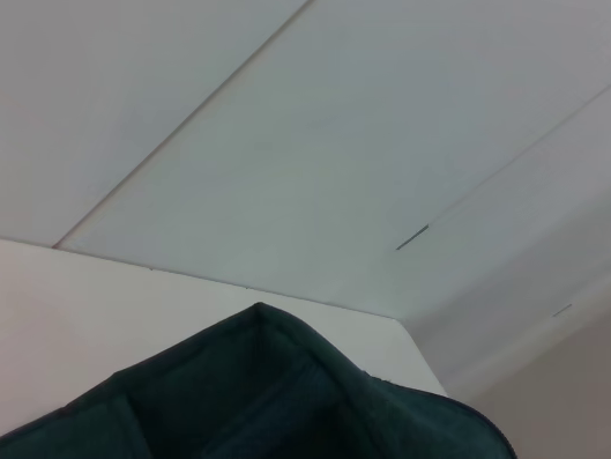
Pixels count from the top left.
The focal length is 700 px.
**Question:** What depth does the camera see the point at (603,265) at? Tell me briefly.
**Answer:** 121.5 cm or so.

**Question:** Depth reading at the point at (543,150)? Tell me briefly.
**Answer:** Maybe 70.7 cm.

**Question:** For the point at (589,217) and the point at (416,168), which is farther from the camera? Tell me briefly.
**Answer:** The point at (589,217) sits farther back.

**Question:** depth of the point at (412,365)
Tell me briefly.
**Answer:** It's about 90.8 cm away.

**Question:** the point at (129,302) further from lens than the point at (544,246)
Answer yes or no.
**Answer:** No.

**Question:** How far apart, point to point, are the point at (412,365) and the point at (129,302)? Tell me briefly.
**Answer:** I get 49.3 cm.

